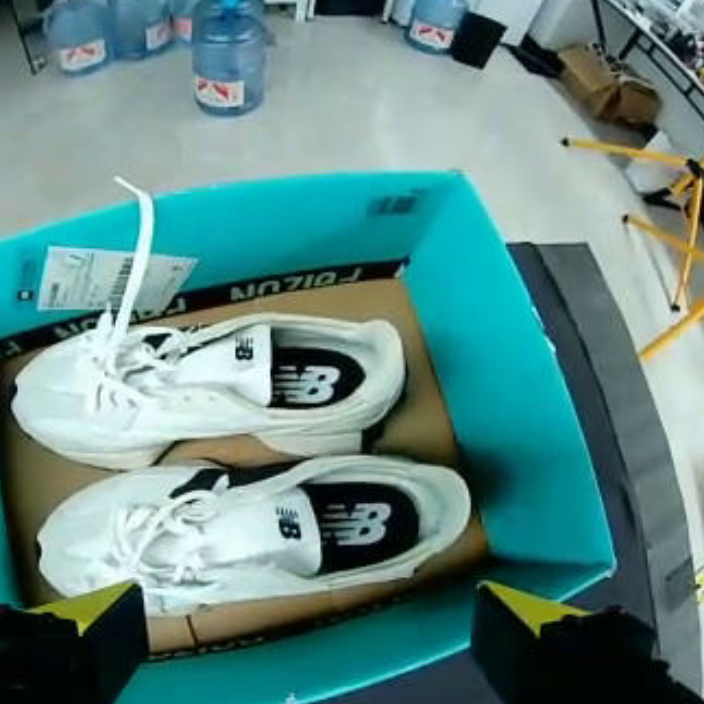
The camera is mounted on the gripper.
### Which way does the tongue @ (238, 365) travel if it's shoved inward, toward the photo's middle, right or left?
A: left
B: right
B

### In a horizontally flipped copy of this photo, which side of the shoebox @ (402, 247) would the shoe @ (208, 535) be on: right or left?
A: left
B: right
B

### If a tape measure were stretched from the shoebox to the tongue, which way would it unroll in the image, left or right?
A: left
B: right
A

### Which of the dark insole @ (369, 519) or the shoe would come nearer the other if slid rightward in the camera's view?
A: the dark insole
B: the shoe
B

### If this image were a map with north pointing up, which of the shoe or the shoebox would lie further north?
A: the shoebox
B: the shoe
A

